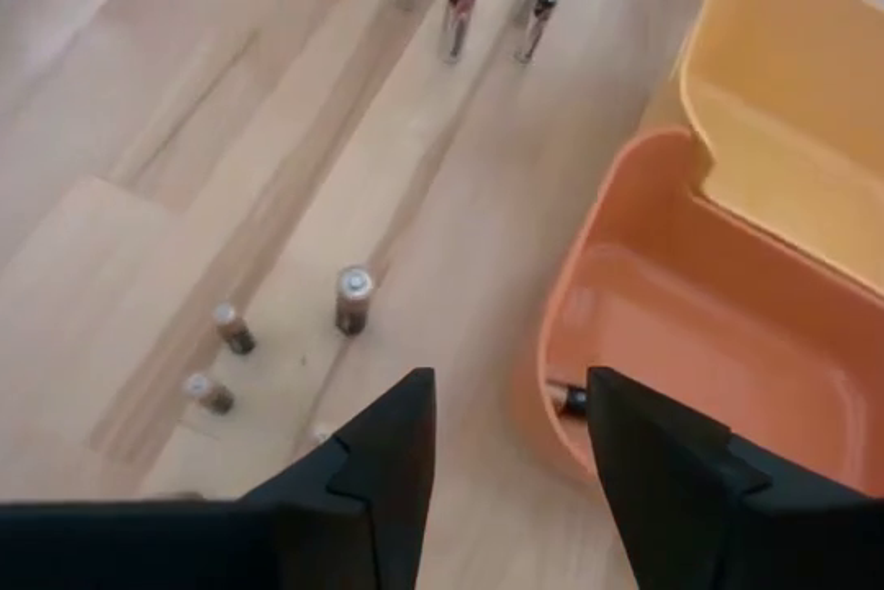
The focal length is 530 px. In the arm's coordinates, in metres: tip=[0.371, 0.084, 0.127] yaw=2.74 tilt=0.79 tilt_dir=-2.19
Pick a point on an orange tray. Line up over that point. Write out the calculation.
Orange tray: pixel (691, 304)
Where the gripper would land: (420, 457)
Error right in the picture ~ 0.135 m
Error up in the picture ~ 0.079 m
Picture right, in the arm's axes = (cos(yaw), sin(yaw)) = (cos(2.74), sin(2.74)) = (-0.920, 0.391)
Picture up, in the arm's axes = (-sin(yaw), cos(yaw)) = (-0.391, -0.920)
Move = error right * picture right + error up * picture up = 0.135 * (-0.920, 0.391) + 0.079 * (-0.391, -0.920) = (-0.155, -0.020) m
New position = tip + move = (0.371, 0.084) + (-0.155, -0.020) = (0.216, 0.064) m
Length of the move = sqrt((-0.155)**2 + (-0.020)**2) = 0.156 m
Lined up before the move (within 0.02 m)? 0.156 >= 0.02, so no
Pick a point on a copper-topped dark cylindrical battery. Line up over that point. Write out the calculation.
Copper-topped dark cylindrical battery: pixel (203, 387)
Where the gripper would land: (420, 457)
Error right in the picture ~ -0.079 m
Error up in the picture ~ 0.014 m
Picture right, in the arm's axes = (cos(yaw), sin(yaw)) = (cos(2.74), sin(2.74)) = (-0.920, 0.391)
Picture up, in the arm's axes = (-sin(yaw), cos(yaw)) = (-0.391, -0.920)
Move = error right * picture right + error up * picture up = -0.079 * (-0.920, 0.391) + 0.014 * (-0.391, -0.920) = (0.067, -0.044) m
New position = tip + move = (0.371, 0.084) + (0.067, -0.044) = (0.438, 0.040) m
Length of the move = sqrt(0.067**2 + (-0.044)**2) = 0.080 m
Lined up before the move (within 0.02 m)? 0.080 >= 0.02, so no
